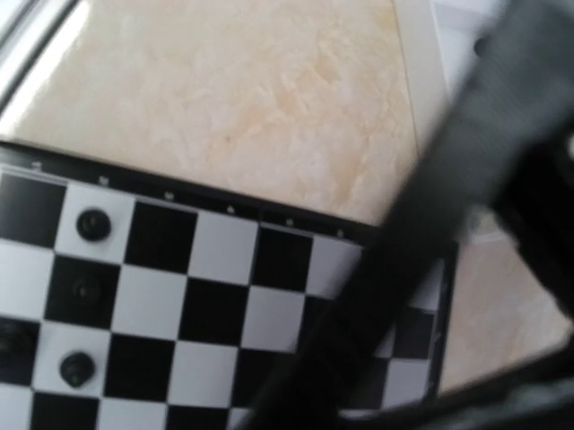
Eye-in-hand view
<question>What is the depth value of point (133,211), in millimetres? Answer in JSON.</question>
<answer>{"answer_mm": 209}</answer>
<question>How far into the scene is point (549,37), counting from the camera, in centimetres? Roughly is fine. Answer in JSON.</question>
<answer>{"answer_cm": 4}</answer>
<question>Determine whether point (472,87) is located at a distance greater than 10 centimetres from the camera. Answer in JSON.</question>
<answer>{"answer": false}</answer>
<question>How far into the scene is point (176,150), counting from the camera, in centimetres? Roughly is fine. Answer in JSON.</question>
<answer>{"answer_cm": 24}</answer>
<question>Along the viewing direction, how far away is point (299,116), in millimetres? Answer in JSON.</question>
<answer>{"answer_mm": 267}</answer>
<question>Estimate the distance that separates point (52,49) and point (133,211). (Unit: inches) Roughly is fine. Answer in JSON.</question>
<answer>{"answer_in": 4}</answer>
